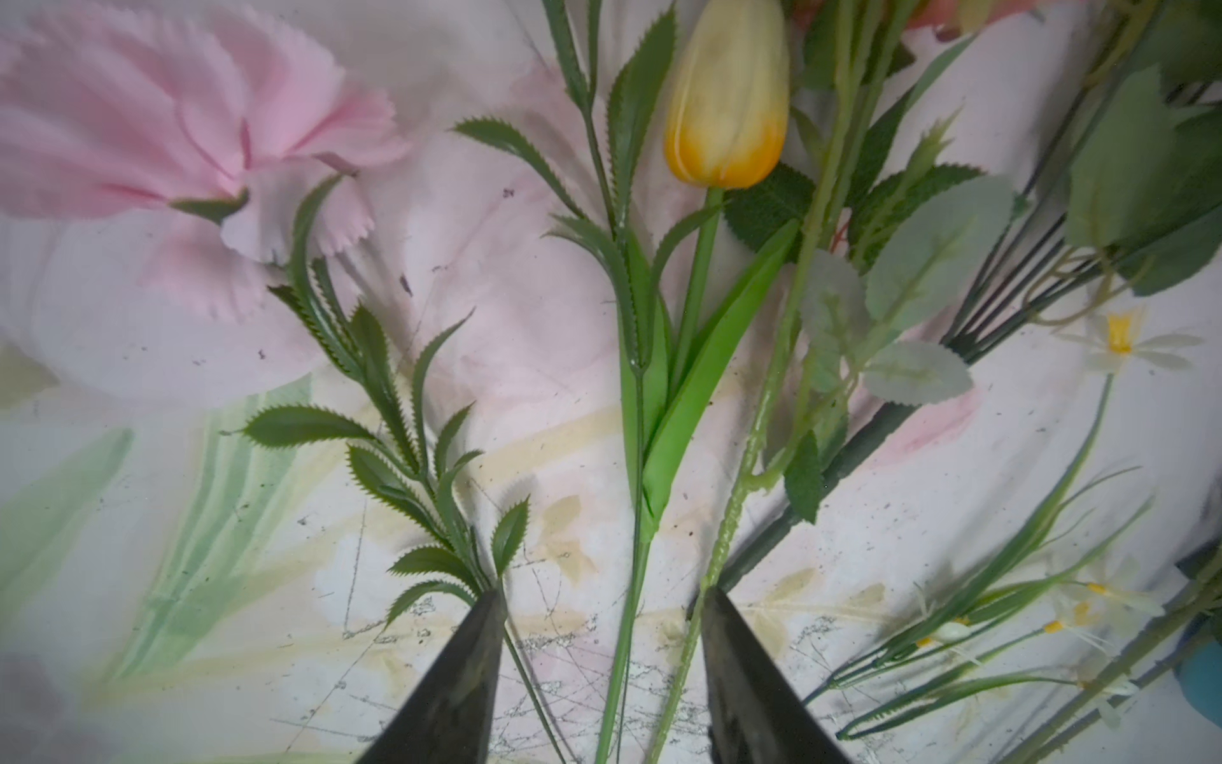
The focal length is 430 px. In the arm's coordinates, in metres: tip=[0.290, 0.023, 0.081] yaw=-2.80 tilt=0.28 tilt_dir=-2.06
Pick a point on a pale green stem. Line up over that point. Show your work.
Pale green stem: pixel (760, 424)
Where the gripper would land: (564, 465)
Gap right in the picture ≈ 0.062 m
Gap up in the picture ≈ 0.020 m
Picture right, in the arm's axes = (cos(yaw), sin(yaw)) = (cos(-2.80), sin(-2.80)) = (-0.942, -0.335)
Picture up, in the arm's axes = (-sin(yaw), cos(yaw)) = (0.335, -0.942)
Move = gap right · picture right + gap up · picture up = 0.062 · (-0.942, -0.335) + 0.020 · (0.335, -0.942) = (-0.052, -0.040) m
New position = tip + move = (0.290, 0.023) + (-0.052, -0.040) = (0.238, -0.017) m
Length of the move = √((-0.052)² + (-0.040)²) = 0.066 m
Lined up already (within 0.02 m)? 0.066 ≥ 0.02, so no
